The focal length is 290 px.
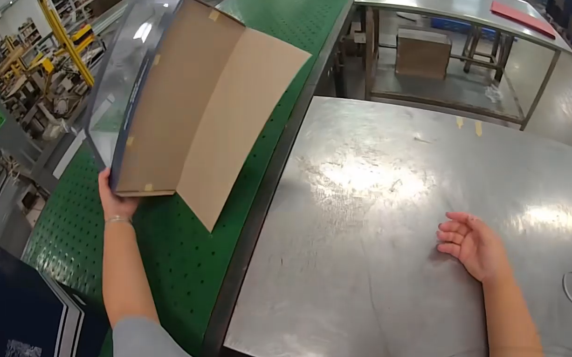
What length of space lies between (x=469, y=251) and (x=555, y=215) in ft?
0.92

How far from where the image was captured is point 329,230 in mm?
513

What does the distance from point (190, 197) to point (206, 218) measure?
0.227ft

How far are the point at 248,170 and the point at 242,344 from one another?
358mm

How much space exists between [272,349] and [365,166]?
1.314ft

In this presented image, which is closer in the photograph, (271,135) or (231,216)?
(231,216)

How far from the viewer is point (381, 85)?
208.9 cm

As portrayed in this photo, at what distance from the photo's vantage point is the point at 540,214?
0.43 m

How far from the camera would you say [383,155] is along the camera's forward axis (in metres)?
0.59

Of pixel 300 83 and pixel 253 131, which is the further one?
pixel 300 83

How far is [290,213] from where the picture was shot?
0.55 meters

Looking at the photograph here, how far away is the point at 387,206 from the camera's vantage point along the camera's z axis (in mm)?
520

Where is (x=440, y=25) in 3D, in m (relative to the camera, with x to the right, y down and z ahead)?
(1.432, -1.512, 2.165)

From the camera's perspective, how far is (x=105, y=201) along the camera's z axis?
0.51 meters

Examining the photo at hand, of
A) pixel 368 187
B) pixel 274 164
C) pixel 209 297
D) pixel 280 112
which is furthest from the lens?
pixel 280 112

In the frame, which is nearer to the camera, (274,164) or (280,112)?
(274,164)

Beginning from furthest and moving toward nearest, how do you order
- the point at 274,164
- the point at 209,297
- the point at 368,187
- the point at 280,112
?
1. the point at 280,112
2. the point at 274,164
3. the point at 368,187
4. the point at 209,297

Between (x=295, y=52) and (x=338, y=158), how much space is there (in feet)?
0.80

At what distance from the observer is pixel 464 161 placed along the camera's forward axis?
1.803ft

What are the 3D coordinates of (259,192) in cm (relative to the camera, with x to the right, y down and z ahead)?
(-5.3, 2.7, 58.4)

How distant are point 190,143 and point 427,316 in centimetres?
56.8

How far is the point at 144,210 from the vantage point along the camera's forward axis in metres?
0.60

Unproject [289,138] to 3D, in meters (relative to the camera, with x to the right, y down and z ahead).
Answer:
(0.007, -0.093, 0.668)
